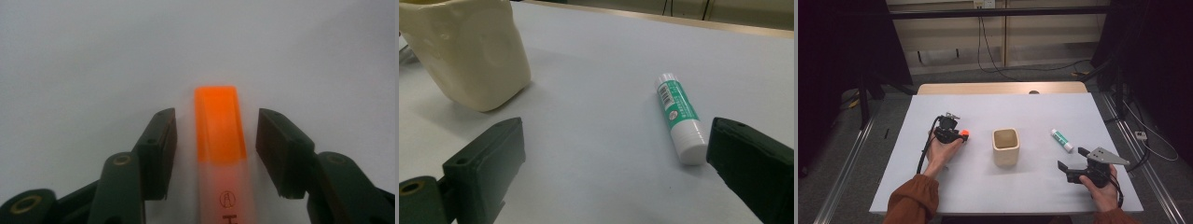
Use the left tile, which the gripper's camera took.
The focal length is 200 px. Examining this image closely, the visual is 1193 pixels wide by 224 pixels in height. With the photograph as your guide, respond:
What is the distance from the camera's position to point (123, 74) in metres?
0.125

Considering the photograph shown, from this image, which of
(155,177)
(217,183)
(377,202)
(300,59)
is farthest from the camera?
(300,59)

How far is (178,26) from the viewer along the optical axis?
141 millimetres

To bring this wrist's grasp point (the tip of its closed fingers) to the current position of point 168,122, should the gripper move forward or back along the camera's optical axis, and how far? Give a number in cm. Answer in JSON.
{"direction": "back", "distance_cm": 3.0}

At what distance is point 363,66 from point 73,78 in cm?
19.2

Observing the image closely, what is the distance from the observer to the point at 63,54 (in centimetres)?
12.7

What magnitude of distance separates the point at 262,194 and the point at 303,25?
12.4 cm

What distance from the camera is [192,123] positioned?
0.382 ft

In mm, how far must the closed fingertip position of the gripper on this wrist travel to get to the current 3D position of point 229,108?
13

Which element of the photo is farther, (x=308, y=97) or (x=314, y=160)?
(x=308, y=97)

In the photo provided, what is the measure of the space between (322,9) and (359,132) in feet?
0.321

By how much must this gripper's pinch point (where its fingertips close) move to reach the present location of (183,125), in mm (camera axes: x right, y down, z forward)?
(-17, 0, 2)

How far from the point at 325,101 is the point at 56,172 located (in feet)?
0.526

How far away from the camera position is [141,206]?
0.050m

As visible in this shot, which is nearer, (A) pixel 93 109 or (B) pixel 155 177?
(B) pixel 155 177

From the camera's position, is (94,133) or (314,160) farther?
(94,133)

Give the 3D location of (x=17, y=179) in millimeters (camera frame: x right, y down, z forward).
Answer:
(-90, 34, 100)

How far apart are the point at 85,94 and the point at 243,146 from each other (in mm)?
95

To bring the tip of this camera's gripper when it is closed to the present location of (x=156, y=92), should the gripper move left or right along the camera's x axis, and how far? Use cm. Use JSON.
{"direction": "left", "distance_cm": 3.4}

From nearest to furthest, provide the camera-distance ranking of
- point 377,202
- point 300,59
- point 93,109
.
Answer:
point 377,202 < point 93,109 < point 300,59

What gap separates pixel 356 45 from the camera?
146mm

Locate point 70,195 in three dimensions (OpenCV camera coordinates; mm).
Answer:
(-39, 25, 61)

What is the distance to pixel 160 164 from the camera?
0.229 feet

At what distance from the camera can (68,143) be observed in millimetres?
108

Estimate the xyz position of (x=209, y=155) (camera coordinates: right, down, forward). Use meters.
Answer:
(0.006, 0.021, 0.100)

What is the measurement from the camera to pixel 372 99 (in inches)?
5.16
